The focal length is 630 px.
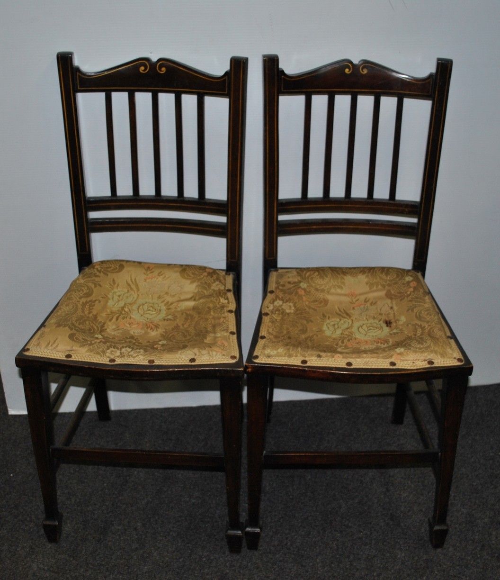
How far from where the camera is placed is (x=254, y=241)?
1.68 m

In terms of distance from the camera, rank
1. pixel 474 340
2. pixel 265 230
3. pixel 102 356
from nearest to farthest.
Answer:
1. pixel 102 356
2. pixel 265 230
3. pixel 474 340

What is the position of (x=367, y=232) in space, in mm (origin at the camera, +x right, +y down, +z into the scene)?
(287, -139, 1545)

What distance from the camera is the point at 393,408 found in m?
1.82

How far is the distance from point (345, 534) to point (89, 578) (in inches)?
23.3

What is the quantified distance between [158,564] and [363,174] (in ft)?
3.43

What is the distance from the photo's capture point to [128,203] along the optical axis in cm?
151

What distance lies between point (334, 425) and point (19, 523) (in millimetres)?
869

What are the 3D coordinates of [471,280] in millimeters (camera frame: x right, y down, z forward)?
(627, -26, 1797)

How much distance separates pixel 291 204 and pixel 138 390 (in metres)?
0.74

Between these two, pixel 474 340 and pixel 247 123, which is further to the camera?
pixel 474 340

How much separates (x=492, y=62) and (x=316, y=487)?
1129mm

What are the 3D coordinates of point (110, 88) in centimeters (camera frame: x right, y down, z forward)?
(-31, -44, 140)

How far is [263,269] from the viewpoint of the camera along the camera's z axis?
5.19ft

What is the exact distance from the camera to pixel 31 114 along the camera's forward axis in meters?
1.49

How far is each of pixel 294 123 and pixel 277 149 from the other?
0.42ft

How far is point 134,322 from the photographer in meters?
1.41

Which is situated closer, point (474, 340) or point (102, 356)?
point (102, 356)

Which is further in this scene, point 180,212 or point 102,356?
point 180,212

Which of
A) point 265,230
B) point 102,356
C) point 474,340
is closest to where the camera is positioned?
point 102,356

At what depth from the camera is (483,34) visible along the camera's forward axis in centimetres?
148

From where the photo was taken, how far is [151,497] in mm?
1593

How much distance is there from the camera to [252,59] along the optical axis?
1470mm
